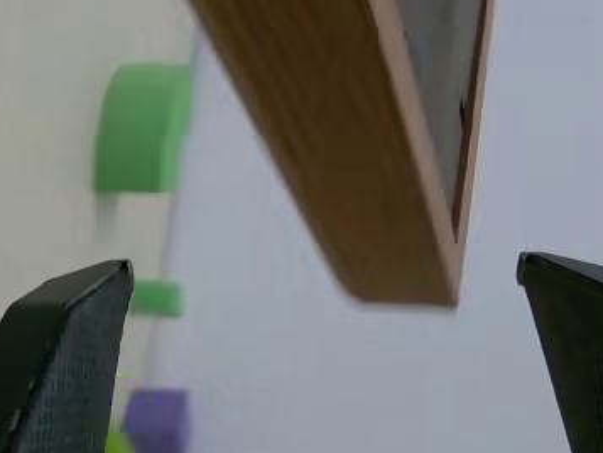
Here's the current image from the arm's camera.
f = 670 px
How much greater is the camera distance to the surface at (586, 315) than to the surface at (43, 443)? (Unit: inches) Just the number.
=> 0.9
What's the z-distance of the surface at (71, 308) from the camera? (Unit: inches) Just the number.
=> 3.0
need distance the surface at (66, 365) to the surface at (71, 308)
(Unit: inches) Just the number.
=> 0.3
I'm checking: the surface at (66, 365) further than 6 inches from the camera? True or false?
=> false
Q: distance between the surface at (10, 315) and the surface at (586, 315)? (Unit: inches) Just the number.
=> 2.8
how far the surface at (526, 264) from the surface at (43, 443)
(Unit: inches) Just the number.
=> 3.0
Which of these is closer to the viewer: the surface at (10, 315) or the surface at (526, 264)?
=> surface at (10, 315)
